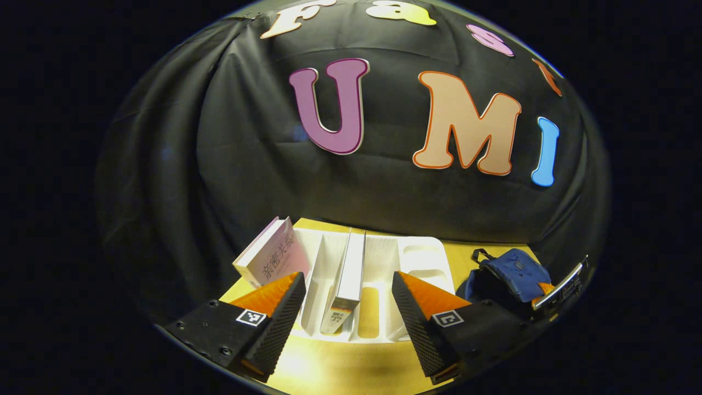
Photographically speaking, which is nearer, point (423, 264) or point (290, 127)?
point (423, 264)

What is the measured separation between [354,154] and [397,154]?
12.1cm

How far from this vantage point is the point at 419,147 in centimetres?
42.6

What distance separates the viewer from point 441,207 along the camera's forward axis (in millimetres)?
523

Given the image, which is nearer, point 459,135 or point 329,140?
point 459,135

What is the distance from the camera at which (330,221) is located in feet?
2.256

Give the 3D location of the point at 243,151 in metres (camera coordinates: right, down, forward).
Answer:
(-0.369, -0.194, 0.496)

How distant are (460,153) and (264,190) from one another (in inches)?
25.91

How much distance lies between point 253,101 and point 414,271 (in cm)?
68.1

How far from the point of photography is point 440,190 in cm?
48.9

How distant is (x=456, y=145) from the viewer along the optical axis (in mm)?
390

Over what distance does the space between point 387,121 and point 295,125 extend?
27.5cm

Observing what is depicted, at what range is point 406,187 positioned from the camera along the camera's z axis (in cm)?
51.2

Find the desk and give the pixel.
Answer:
[340,367]

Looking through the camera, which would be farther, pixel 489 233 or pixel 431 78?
pixel 489 233

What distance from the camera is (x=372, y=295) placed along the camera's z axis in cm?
40.2

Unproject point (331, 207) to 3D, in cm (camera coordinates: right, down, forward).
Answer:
(-7.5, 2.6, 64.1)

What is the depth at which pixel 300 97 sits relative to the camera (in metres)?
0.411
